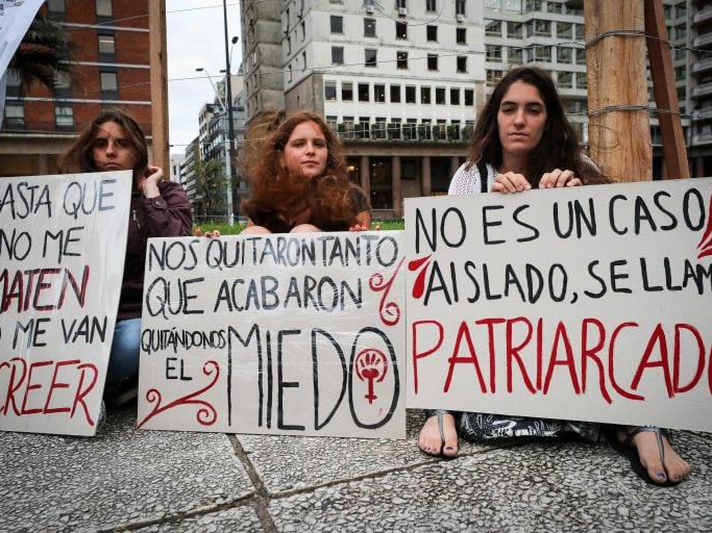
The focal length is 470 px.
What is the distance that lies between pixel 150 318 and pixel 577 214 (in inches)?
72.2

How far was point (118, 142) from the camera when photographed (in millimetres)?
2437

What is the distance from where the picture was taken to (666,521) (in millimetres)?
1289

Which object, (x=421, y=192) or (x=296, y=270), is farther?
(x=421, y=192)

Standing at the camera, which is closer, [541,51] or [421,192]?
[421,192]

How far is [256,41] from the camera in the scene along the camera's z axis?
39.9m

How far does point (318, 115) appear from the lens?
9.41 ft

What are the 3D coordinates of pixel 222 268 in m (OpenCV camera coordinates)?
(-0.60, 0.01, 2.11)

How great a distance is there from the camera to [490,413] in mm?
1804

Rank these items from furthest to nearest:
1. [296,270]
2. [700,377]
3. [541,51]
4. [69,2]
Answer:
[541,51]
[69,2]
[296,270]
[700,377]

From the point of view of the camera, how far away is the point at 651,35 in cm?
284

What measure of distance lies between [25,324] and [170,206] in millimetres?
842

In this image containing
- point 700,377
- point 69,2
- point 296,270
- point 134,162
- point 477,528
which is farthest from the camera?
point 69,2

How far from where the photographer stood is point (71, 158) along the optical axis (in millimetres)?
2461

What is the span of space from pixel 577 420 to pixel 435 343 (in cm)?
57

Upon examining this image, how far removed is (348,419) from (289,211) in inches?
49.3

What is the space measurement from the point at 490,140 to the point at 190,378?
1775mm

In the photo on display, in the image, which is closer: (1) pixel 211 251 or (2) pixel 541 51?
(1) pixel 211 251

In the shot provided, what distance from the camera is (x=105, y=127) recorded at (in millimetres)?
2421

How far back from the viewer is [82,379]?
1989mm

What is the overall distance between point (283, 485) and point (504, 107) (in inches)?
73.0

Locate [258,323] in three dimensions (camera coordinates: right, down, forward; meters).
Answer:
(-0.42, 0.24, 2.01)

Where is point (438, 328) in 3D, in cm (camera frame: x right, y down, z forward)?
(33, 25, 187)
